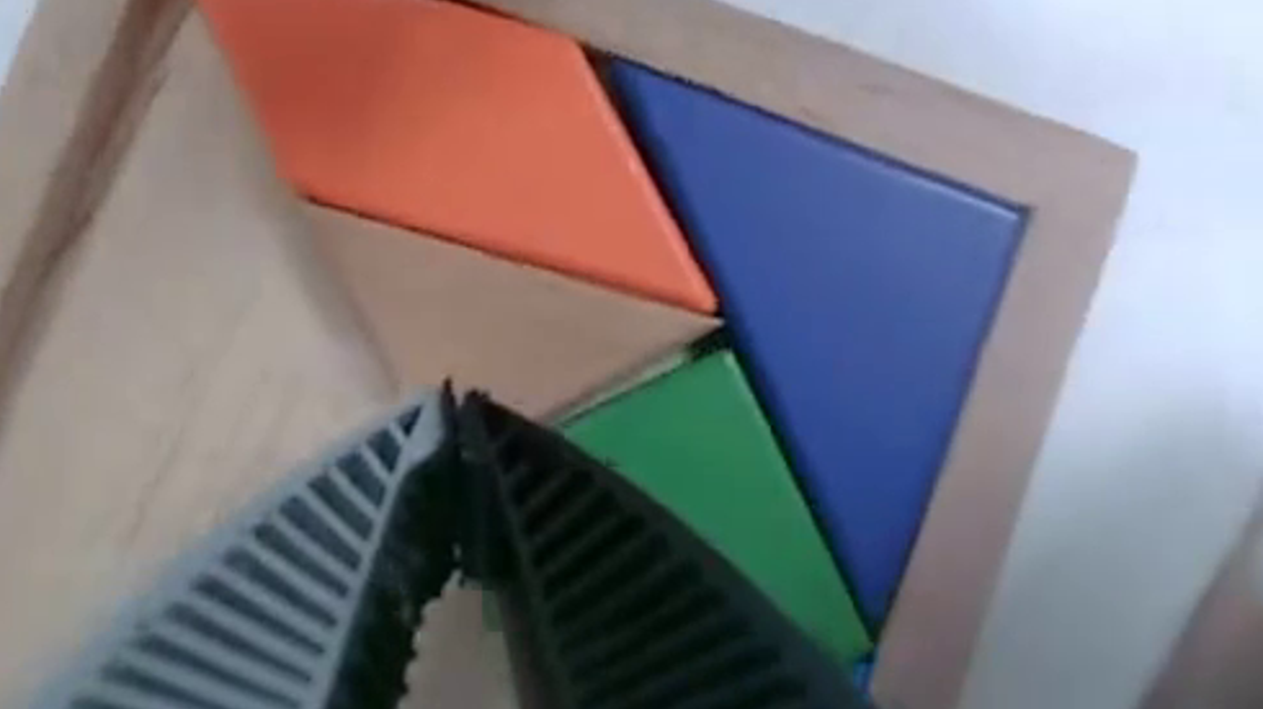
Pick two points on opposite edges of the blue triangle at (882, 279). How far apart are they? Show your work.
Actual span ~ 3.5 cm
Edge pixels: (737, 348), (1026, 212)
Span in the image = sqrt((1026 - 737)**2 + (348 - 212)**2) = 319 px
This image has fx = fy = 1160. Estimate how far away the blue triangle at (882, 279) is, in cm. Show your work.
Distance from the camera = focal length * actual span / span in the image = 1160 * 3.5 / 319 = 12.7 cm
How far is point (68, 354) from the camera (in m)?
0.134
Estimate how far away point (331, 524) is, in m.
0.102
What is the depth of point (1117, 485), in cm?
12.7
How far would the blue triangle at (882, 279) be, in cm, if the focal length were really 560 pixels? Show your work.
Distance from the camera = focal length * actual span / span in the image = 560 * 3.5 / 319 = 6.1 cm
